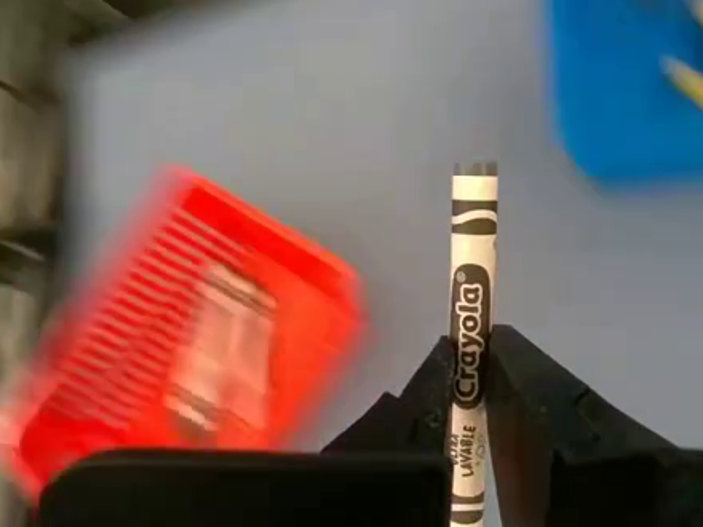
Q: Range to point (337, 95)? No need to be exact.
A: Close to 31 cm.
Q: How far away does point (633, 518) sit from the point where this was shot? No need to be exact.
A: Roughly 4 cm.
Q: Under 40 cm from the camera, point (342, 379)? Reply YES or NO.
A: YES
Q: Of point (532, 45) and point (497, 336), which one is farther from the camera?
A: Looks like point (532, 45).
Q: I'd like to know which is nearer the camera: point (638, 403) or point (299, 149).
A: I'd say point (638, 403).
